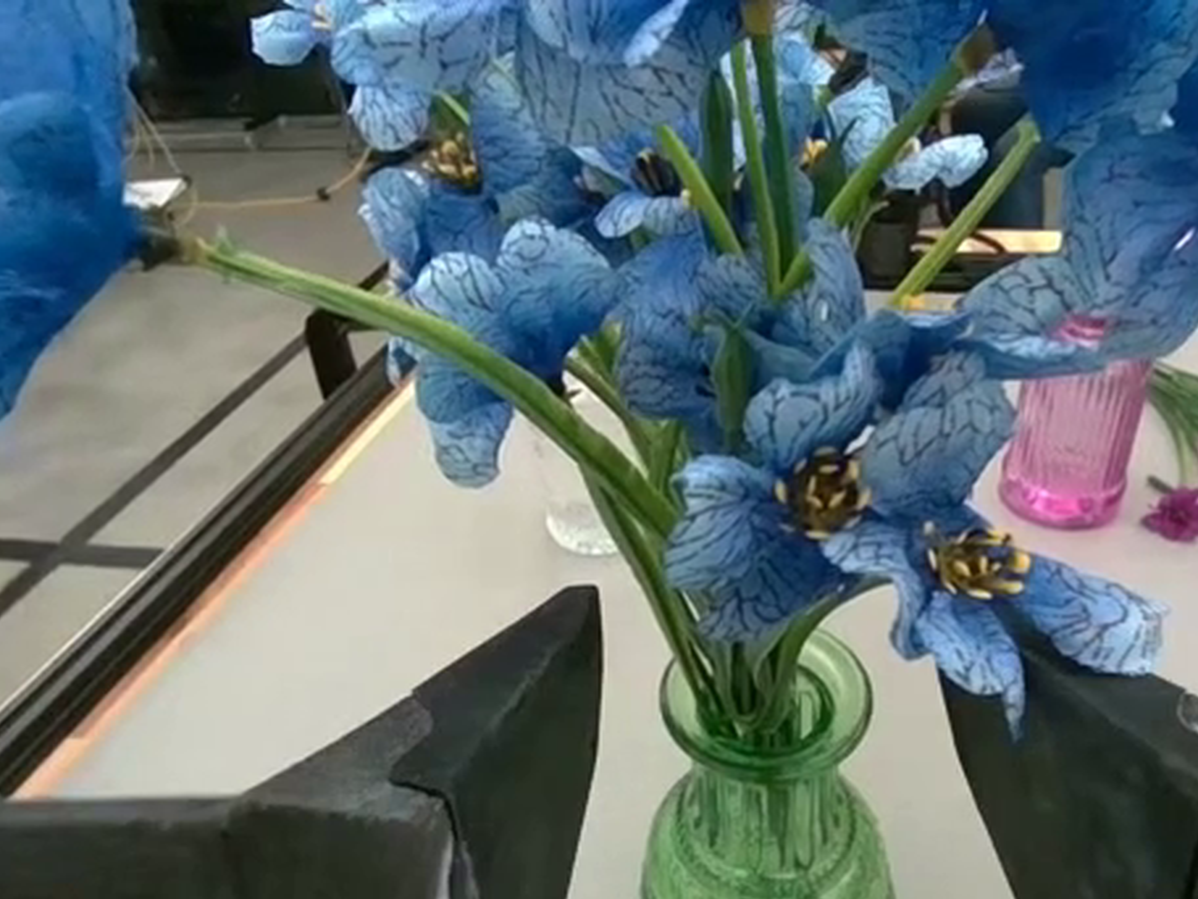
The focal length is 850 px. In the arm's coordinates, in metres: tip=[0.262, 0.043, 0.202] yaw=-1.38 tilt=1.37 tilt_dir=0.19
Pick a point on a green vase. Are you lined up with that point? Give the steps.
Green vase: at (760, 829)
Where the gripper would land if lowered straight down: (770, 629)
Gap right in the picture ≈ 0.003 m
Gap up in the picture ≈ 0.050 m (measured in the arm's xy plane; from this camera angle, the point appears below the landing spot)
Picture right, in the arm's axes = (cos(yaw), sin(yaw)) = (cos(-1.38), sin(-1.38)) = (0.190, -0.982)
Picture up, in the arm's axes = (-sin(yaw), cos(yaw)) = (0.982, 0.190)
Move = gap right × picture right + gap up × picture up = 0.003 × (0.190, -0.982) + 0.050 × (0.982, 0.190) = (0.050, 0.007) m
New position = tip + move = (0.262, 0.043) + (0.050, 0.007) = (0.312, 0.050) m
Length of the move = √(0.050² + 0.007²) = 0.050 m
Lined up (within 0.02 m)? 0.050 ≥ 0.02, so no
